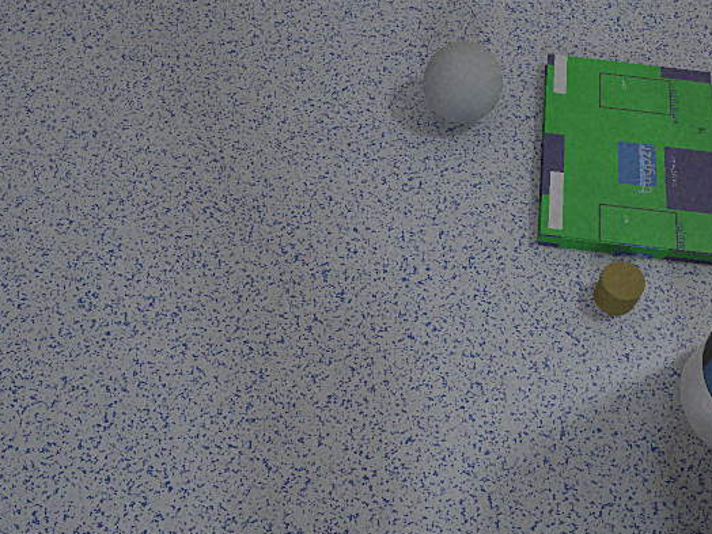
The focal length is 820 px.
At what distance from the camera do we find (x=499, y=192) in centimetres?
57.3

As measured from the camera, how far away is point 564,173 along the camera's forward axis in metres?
0.565

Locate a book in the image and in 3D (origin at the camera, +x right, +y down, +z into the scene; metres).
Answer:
(688, 159), at (0.236, -0.076, 0.569)

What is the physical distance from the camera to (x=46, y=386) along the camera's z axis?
50.9cm

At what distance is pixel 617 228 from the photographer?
0.541 m

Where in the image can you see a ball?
(462,82)

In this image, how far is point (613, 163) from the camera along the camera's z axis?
568mm

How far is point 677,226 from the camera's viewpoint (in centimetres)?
54.2

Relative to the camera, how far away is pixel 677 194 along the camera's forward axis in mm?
554

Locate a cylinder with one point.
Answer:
(618, 288)

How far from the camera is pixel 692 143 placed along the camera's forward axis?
57.6cm
